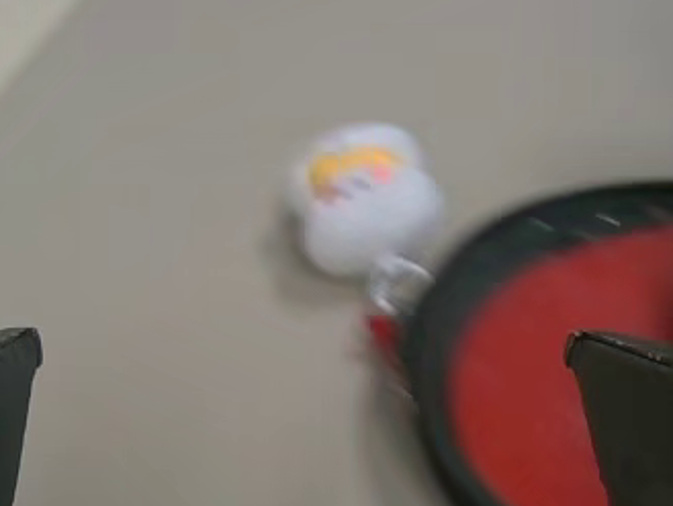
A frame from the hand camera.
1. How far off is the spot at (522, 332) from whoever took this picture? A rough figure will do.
About 277 mm.
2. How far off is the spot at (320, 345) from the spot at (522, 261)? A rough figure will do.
About 80 mm.
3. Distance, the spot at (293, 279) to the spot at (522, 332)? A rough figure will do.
About 104 mm.
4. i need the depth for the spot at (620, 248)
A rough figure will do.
About 297 mm.
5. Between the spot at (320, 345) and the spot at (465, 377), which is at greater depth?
The spot at (320, 345).
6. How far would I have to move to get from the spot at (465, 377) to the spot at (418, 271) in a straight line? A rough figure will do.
About 60 mm.
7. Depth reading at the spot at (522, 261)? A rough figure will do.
About 300 mm.
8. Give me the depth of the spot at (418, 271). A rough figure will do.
About 318 mm.
